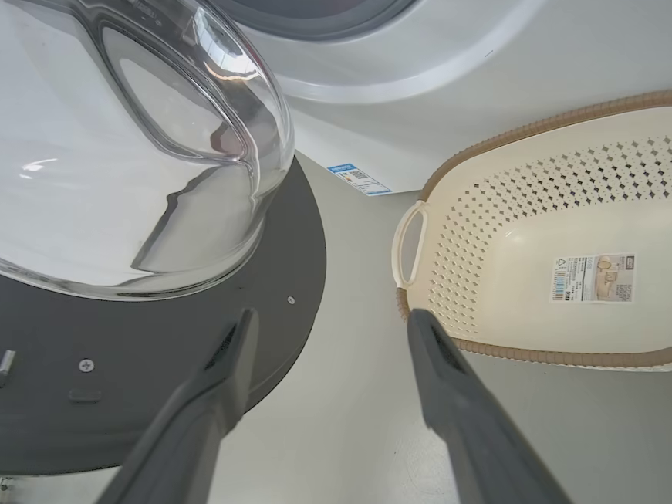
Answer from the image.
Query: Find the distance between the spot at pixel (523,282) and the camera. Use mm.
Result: 482 mm
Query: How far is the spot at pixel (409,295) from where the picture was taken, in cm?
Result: 44.0 cm
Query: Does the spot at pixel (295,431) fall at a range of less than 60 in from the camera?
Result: yes
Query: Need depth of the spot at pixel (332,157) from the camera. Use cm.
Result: 63.6 cm
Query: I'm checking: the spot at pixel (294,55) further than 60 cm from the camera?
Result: no
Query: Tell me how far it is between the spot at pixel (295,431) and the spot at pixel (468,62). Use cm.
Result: 62.9 cm
